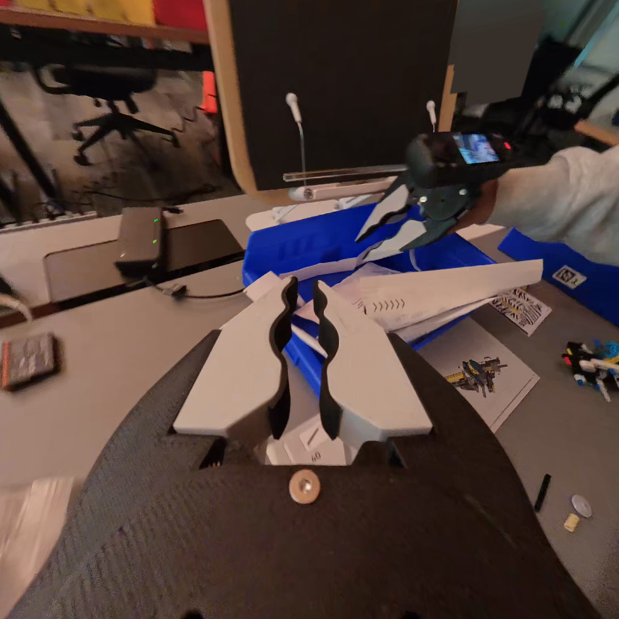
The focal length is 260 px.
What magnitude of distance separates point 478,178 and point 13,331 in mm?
519

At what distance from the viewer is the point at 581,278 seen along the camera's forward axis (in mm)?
482

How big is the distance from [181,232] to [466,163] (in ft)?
1.344

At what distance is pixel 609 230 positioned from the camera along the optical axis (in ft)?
0.967

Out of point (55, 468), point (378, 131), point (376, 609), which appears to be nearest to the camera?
point (376, 609)

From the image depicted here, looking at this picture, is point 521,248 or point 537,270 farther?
point 521,248

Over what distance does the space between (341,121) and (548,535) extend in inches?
19.18

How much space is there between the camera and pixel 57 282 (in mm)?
340

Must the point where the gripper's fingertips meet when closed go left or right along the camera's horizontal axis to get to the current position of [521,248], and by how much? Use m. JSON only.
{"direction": "right", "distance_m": 0.437}

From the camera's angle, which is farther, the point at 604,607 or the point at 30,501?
the point at 604,607

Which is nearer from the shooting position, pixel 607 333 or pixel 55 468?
pixel 55 468

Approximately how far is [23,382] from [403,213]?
485 millimetres

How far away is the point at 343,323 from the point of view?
101 millimetres

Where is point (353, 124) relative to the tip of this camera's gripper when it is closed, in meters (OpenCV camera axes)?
(0.052, -0.206, 0.157)

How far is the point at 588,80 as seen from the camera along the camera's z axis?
14.810 feet

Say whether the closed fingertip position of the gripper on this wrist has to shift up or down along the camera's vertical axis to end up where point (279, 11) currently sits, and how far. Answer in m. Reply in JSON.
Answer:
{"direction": "up", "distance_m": 0.257}

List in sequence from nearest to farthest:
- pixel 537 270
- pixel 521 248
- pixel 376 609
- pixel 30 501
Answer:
pixel 376 609 → pixel 30 501 → pixel 537 270 → pixel 521 248

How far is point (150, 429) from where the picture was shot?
0.064 m

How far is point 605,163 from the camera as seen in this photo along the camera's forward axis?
0.885 feet

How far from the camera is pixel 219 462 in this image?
0.198 feet

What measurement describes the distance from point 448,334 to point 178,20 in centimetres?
157.7

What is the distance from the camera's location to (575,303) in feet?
1.627

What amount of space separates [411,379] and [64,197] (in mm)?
2102

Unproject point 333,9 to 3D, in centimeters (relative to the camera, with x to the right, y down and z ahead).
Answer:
(2.4, -29.6, 25.6)

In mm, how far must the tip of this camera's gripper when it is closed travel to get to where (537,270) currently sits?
293

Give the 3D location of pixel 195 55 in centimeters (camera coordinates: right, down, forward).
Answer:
(-52.6, -117.5, 120.2)

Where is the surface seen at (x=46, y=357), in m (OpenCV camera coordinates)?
(-0.274, 0.050, 0.271)
